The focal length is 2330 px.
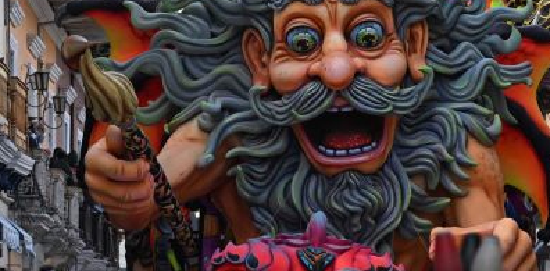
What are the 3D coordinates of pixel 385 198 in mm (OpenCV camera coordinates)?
(676, 383, 14257)

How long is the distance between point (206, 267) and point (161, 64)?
1.37 meters

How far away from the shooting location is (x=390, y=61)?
46.6 feet

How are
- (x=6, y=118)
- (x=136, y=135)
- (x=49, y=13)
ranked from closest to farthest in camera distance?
1. (x=136, y=135)
2. (x=6, y=118)
3. (x=49, y=13)

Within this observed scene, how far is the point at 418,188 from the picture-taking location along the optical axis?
14385 millimetres

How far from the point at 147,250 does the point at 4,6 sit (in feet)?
79.0

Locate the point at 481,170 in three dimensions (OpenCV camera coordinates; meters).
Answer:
(1.28, 0.22, 14.45)

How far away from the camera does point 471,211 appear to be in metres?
14.4

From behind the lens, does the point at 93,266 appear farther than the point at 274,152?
Yes

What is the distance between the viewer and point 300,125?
564 inches

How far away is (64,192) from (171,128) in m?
32.6

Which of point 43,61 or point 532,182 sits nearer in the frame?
point 532,182

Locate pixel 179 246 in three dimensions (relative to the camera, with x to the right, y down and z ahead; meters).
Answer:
(-0.60, 0.70, 14.68)

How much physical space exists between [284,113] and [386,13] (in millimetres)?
878

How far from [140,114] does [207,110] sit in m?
0.53

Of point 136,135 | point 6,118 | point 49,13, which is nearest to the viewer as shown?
point 136,135

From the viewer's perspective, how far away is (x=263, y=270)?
13.6m

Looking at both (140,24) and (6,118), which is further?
(6,118)

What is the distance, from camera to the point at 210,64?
14.8 m

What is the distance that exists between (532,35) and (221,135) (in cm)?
219

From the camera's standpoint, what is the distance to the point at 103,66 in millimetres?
14705

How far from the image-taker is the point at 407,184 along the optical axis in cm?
1429

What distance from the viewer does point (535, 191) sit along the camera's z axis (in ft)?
49.5
